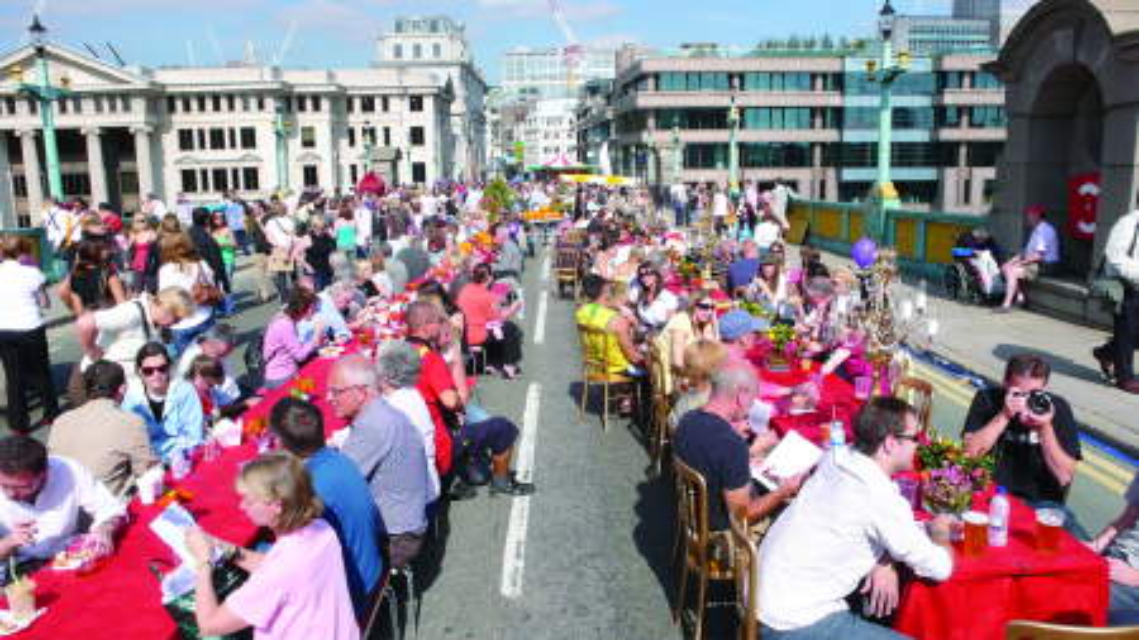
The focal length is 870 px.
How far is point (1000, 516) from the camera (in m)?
4.262
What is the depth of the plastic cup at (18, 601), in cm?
374.4
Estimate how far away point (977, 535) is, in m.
4.191
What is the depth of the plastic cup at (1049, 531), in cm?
424.2
